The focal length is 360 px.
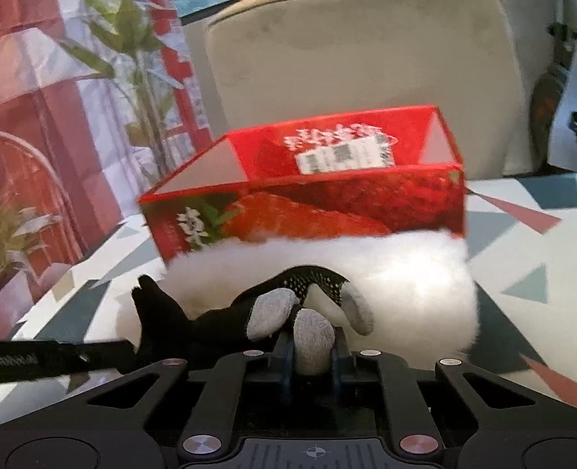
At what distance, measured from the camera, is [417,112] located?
437 mm

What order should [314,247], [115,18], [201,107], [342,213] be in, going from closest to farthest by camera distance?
[314,247], [342,213], [115,18], [201,107]

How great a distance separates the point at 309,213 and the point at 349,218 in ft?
0.11

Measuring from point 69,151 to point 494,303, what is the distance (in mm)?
695

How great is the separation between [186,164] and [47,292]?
360mm

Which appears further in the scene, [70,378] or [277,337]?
[70,378]

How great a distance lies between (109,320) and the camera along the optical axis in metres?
0.41

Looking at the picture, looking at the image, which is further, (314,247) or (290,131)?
(290,131)

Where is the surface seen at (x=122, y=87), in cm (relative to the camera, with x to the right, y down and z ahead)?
(-36.1, -31.9, 69.6)

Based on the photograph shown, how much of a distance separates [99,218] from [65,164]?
133 mm

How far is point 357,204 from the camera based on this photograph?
286 mm

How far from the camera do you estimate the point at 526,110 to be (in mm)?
1395

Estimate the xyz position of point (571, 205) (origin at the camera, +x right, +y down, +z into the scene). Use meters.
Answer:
(0.374, -0.044, 0.383)

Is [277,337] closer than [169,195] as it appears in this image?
Yes

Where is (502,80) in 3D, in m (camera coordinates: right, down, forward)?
(0.294, -0.219, 0.419)

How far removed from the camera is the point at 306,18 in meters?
0.39

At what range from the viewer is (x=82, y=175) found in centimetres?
61.9

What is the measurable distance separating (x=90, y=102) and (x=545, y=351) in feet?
2.60

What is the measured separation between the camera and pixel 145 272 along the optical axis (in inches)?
19.38

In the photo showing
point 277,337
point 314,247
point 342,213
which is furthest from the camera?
point 342,213

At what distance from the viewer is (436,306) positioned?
0.18 metres

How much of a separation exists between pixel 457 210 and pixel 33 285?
62.1 centimetres

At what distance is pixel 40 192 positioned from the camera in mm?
528
